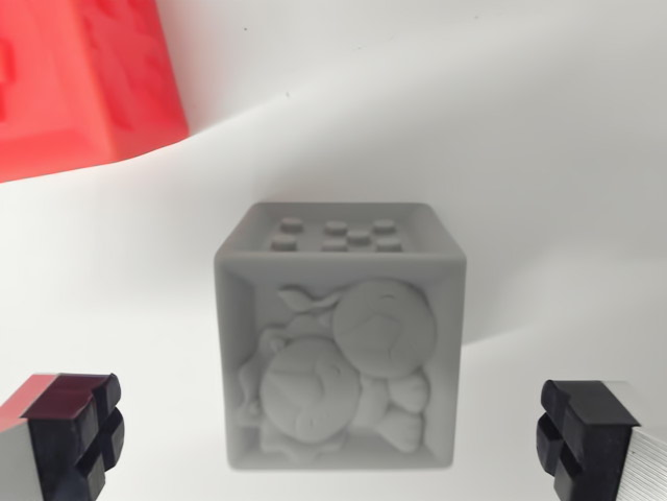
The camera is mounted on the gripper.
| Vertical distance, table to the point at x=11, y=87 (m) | 0.049 |
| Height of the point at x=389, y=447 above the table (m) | 0.052 |
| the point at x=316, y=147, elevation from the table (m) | 0.000 |
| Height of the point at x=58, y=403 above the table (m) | 0.078 |
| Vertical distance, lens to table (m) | 0.159 |
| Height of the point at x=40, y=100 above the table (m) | 0.049 |
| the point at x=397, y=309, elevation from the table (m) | 0.050 |
